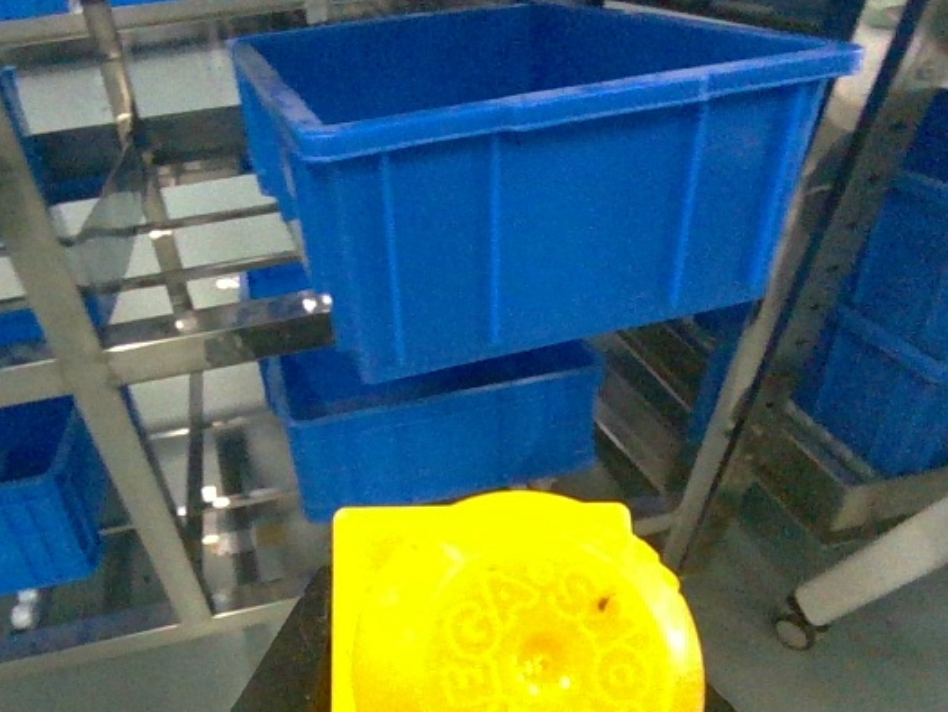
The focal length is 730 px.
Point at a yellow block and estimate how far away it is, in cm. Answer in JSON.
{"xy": [516, 676], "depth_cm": 6.0}
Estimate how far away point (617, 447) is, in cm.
112.2
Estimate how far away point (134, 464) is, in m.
0.705
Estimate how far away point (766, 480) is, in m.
1.006
